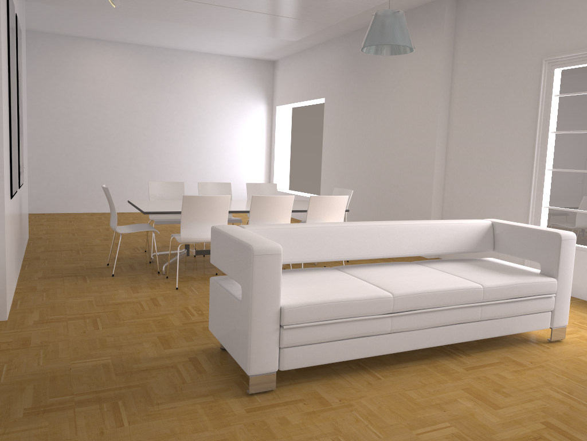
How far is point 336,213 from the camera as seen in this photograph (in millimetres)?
5624

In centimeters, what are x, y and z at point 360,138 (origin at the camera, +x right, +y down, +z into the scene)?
(113, -121, 857)

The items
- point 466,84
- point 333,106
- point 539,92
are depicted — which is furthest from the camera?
point 333,106

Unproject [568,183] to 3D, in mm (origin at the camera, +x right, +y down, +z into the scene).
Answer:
(2905, -278, 5371)

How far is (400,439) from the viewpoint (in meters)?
2.45

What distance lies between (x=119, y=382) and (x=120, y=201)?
8326 millimetres

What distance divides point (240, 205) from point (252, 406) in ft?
11.6

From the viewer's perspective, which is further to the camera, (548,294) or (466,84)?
(466,84)

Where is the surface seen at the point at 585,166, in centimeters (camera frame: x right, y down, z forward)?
(299, -44, 520)

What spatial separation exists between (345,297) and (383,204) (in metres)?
5.12

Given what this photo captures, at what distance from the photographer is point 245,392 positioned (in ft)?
9.43

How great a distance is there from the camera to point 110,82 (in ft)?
34.1

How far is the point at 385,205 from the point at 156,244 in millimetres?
3504

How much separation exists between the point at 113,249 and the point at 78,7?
11.6ft

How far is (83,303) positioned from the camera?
4393 millimetres

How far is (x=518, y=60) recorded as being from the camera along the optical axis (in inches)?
231

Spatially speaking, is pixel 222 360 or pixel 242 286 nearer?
pixel 242 286

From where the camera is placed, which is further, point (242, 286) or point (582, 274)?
point (582, 274)

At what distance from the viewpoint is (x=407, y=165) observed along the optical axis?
7.43 meters

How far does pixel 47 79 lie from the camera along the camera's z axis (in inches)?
390

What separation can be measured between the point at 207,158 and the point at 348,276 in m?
8.40

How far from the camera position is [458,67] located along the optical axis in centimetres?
673

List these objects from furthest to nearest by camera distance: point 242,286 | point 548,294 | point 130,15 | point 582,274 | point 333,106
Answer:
1. point 333,106
2. point 130,15
3. point 582,274
4. point 548,294
5. point 242,286
